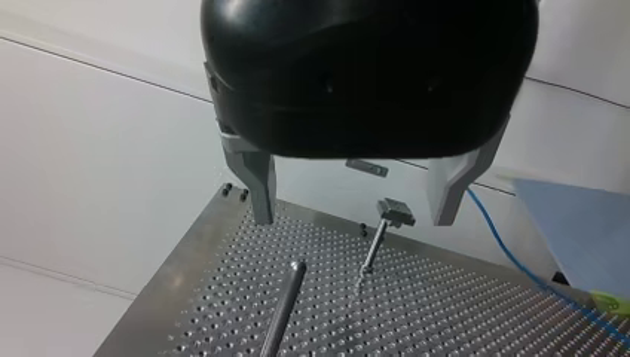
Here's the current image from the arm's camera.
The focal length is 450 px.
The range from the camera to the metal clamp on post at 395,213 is 57.1 cm.
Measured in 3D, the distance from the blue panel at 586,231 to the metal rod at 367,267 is 69.3 cm.
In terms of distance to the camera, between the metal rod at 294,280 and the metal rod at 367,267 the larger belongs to the metal rod at 367,267.
